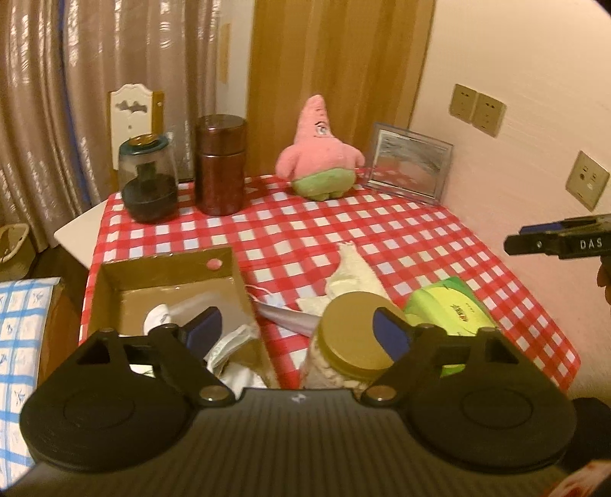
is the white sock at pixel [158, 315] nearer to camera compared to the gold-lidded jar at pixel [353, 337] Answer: no
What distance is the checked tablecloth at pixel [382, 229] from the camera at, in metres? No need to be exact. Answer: Looks like 0.60 m.
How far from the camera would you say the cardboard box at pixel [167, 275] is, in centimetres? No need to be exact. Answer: It's 41 cm away.
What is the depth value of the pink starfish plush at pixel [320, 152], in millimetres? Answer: That's 593 mm.
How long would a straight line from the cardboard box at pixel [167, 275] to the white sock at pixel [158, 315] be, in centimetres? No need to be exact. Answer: Best guess: 11 cm.
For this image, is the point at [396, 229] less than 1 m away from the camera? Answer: yes
